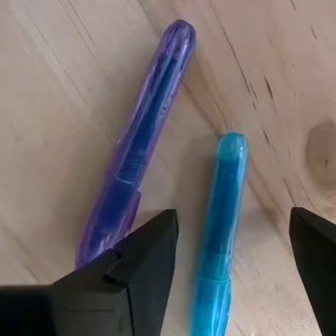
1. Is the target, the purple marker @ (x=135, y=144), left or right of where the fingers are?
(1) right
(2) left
(2)
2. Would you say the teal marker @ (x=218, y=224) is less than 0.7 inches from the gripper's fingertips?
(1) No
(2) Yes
(2)
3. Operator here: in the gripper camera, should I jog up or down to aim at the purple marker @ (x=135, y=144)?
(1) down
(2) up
(2)
